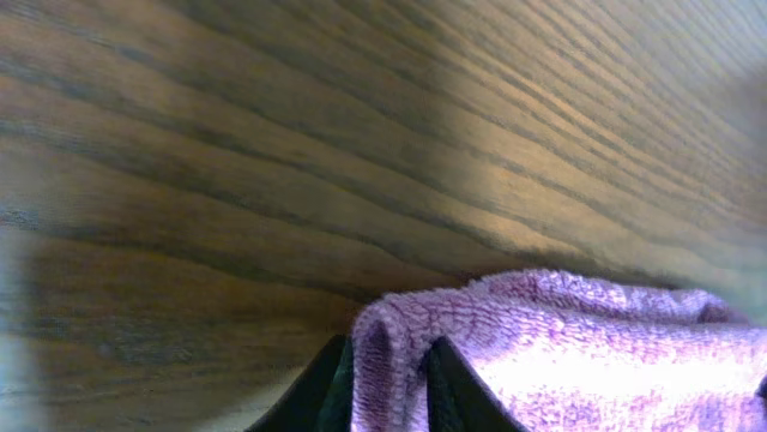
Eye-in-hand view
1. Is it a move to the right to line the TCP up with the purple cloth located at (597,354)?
yes
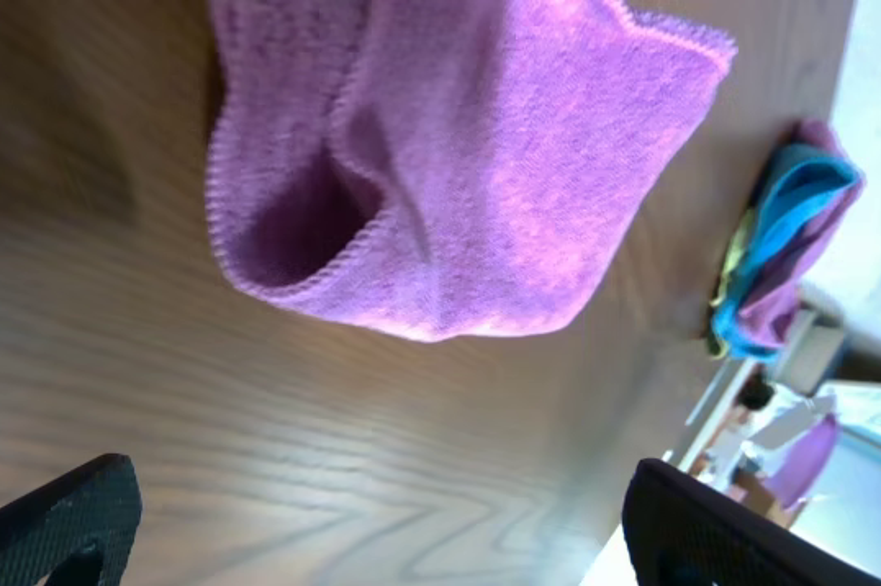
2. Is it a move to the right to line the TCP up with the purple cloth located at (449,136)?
yes
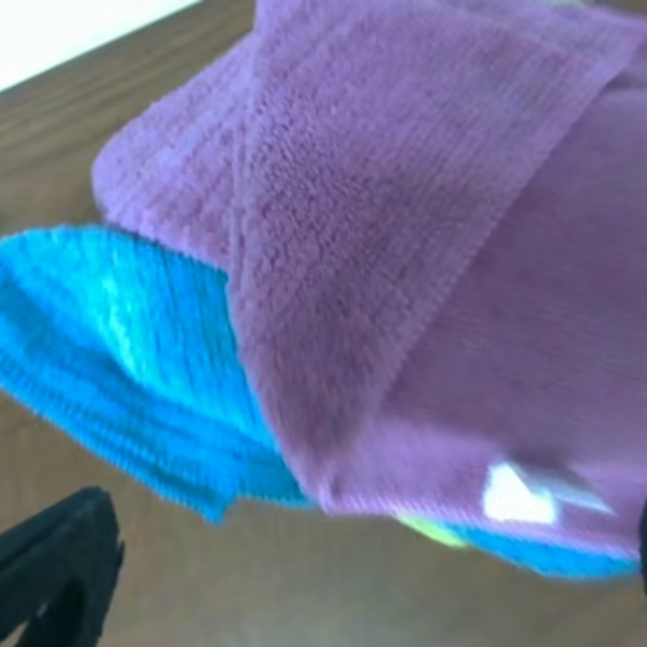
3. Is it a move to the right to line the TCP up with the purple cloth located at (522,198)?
yes
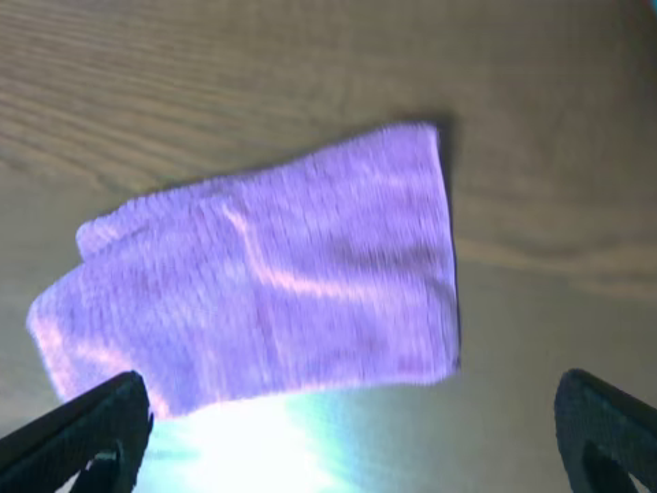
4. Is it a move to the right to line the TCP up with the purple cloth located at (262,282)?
no
